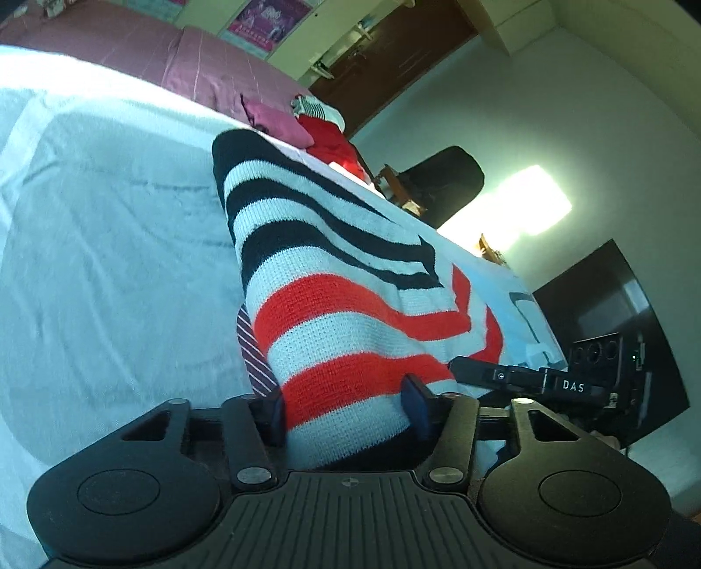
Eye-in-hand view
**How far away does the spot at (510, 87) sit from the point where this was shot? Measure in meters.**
2.408 meters

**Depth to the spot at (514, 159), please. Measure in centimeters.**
243.4 centimeters

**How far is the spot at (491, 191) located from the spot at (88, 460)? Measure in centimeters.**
302.2 centimeters

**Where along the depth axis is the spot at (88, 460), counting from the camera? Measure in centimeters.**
5.6 centimeters

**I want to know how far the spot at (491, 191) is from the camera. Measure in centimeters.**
256.7 centimeters

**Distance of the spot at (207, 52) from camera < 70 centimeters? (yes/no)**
no

